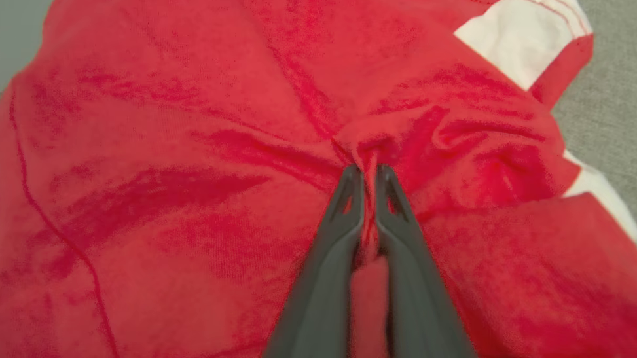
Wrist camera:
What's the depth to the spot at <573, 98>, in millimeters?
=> 112 millimeters
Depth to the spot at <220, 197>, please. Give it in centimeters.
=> 10.9 centimeters
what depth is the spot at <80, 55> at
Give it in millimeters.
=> 124 millimeters
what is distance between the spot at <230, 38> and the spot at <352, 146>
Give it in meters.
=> 0.070 meters
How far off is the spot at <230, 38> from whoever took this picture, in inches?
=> 5.1 inches
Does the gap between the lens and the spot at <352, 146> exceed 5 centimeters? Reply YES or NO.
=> YES
